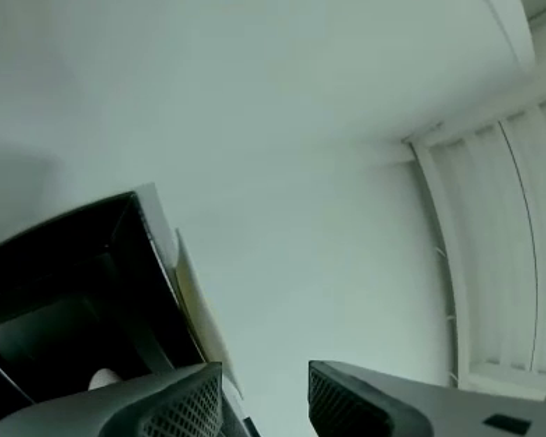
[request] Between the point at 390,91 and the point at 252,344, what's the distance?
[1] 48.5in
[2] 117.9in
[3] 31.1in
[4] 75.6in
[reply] 1
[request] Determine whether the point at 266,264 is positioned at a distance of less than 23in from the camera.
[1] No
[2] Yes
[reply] 1
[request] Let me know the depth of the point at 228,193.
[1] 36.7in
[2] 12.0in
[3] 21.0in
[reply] 1
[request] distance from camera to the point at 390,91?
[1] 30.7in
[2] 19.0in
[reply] 1
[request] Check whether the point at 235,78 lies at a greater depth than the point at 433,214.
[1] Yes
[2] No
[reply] 2
